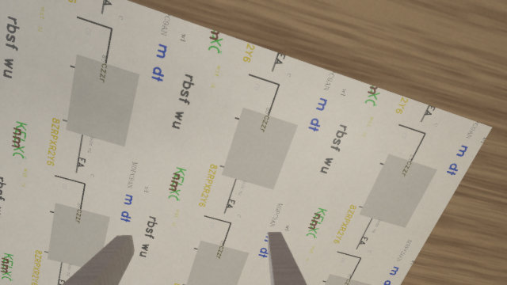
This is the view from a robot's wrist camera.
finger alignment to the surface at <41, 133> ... left: 10.5cm, up: 2.1cm
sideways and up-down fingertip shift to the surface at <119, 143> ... left: 6.1cm, up: 1.4cm
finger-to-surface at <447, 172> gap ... 16.5cm
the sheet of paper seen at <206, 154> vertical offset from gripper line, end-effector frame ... up: 0.6cm
